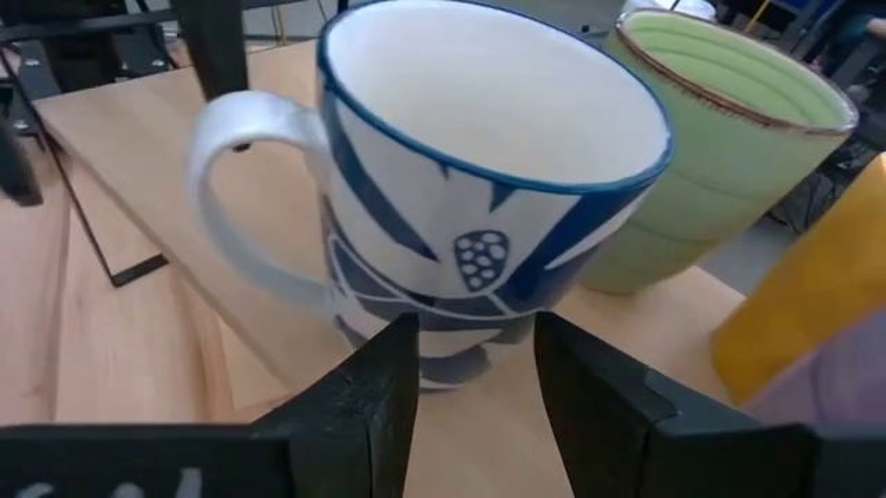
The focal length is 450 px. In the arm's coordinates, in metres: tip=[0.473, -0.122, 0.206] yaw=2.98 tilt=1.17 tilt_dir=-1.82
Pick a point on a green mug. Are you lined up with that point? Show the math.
Green mug: at (764, 116)
Where the gripper would land if lowered vertically: (483, 328)
Offset right in the picture ≈ 0.079 m
Offset up in the picture ≈ 0.057 m
Picture right, in the arm's axes = (cos(yaw), sin(yaw)) = (cos(2.98), sin(2.98)) = (-0.987, 0.161)
Picture up, in the arm's axes = (-sin(yaw), cos(yaw)) = (-0.161, -0.987)
Move = offset right × picture right + offset up × picture up = 0.079 × (-0.987, 0.161) + 0.057 × (-0.161, -0.987) = (-0.087, -0.044) m
New position = tip + move = (0.473, -0.122) + (-0.087, -0.044) = (0.386, -0.166) m
Length of the move = √((-0.087)² + (-0.044)²) = 0.097 m
Lined up (within 0.02 m)? 0.097 ≥ 0.02, so no
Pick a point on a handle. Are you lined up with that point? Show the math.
Handle: at (247, 116)
Where the gripper would land if lowered vertically: (483, 328)
Offset right in the picture ≈ -0.058 m
Offset up in the picture ≈ 0.023 m
Picture right, in the arm's axes = (cos(yaw), sin(yaw)) = (cos(2.98), sin(2.98)) = (-0.987, 0.161)
Picture up, in the arm's axes = (-sin(yaw), cos(yaw)) = (-0.161, -0.987)
Move = offset right × picture right + offset up × picture up = -0.058 × (-0.987, 0.161) + 0.023 × (-0.161, -0.987) = (0.054, -0.032) m
New position = tip + move = (0.473, -0.122) + (0.054, -0.032) = (0.527, -0.154) m
Length of the move = √(0.054² + (-0.032)²) = 0.063 m
Lined up (within 0.02 m)? 0.063 ≥ 0.02, so no
